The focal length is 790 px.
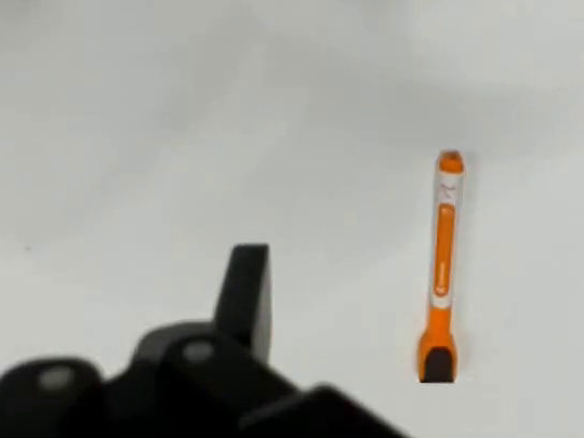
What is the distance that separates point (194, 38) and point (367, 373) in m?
0.189

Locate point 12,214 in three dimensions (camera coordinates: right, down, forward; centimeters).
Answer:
(-12.4, -0.2, 36.2)

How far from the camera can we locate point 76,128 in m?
0.339

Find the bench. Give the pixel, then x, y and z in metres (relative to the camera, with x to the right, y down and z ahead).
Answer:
(89, 138), at (-0.086, -0.034, 0.342)

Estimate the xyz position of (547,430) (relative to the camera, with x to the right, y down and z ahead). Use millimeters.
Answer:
(136, 113, 421)

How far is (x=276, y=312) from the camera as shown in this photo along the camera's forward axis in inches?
15.17

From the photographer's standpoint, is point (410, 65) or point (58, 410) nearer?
point (58, 410)

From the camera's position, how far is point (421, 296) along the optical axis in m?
0.379

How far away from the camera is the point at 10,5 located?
0.313m

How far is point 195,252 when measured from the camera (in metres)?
0.369

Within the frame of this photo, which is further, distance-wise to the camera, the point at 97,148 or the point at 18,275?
the point at 18,275

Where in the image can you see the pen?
[442,252]

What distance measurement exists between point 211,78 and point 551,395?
0.239 m

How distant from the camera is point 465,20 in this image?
1.020ft

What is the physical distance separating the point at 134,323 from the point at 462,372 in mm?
165

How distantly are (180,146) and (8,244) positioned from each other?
96 mm

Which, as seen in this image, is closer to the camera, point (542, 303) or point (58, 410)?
point (58, 410)

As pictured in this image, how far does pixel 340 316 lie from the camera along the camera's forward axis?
1.264 ft

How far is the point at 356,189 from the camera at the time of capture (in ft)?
1.150
